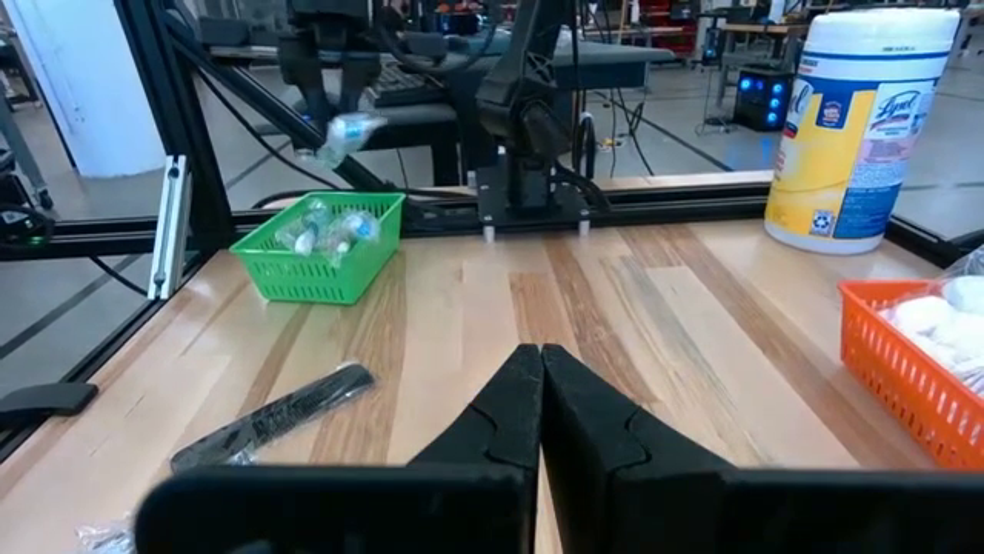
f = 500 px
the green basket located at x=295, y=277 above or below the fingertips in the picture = above
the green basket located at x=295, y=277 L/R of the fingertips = left
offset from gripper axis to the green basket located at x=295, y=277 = left 17.9 cm, then down 9.3 cm
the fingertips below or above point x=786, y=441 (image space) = above
